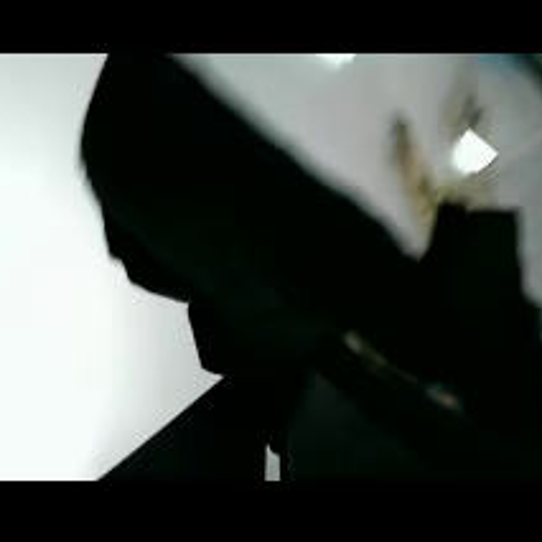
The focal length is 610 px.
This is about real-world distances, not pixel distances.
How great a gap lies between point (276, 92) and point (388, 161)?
0.469 ft

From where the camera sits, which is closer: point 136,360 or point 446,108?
point 136,360

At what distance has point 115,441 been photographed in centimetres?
42.1

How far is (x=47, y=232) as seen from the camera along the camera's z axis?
0.422 metres

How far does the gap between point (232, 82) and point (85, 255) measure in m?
0.218

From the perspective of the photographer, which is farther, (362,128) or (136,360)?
(362,128)

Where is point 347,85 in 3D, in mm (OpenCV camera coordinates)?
(78, -191, 631)

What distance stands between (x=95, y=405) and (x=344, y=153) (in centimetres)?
34.0

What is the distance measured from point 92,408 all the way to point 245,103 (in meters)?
0.297

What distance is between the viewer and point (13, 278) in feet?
1.335

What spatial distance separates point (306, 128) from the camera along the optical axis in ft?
1.919

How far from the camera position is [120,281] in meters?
0.449

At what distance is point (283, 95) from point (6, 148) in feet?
0.862

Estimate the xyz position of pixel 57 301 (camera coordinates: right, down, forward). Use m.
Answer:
(-0.148, 0.021, 0.420)

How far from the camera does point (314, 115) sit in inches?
23.40

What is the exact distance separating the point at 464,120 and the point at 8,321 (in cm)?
56.0

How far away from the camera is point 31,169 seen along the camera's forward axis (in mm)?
425

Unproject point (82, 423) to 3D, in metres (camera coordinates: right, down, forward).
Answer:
(-0.128, 0.104, 0.413)

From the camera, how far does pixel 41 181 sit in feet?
1.412

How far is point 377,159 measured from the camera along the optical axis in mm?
630
